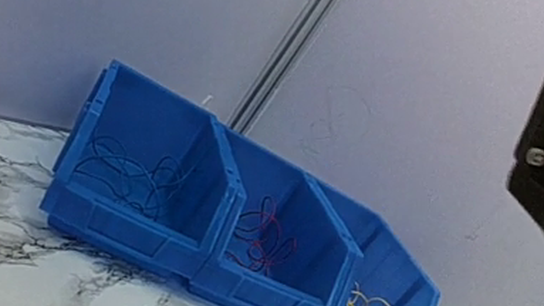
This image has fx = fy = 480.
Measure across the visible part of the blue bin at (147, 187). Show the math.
True size ≈ 15.6 cm
Edges: (69, 135), (224, 221)
Size in the image = √((224 - 69)² + (221 - 135)²) = 177 px
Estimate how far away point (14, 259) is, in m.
0.34
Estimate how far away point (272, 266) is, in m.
0.58
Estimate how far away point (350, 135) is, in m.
0.79
